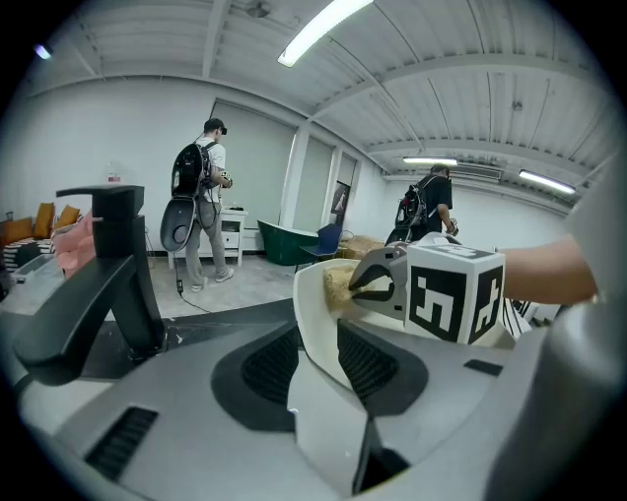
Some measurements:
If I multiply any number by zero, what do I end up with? You always get zero.
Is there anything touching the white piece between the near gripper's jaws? Yes, a yellowish, sponge-like block held by another gripper is up against it.
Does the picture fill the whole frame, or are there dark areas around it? It's a round fisheye view with black, dark corners.
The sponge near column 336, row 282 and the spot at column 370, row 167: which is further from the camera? The spot at column 370, row 167
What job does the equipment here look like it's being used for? Possibly wiping or scrubbing a white dish
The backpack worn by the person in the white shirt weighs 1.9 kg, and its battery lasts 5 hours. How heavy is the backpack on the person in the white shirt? 1.9 kg
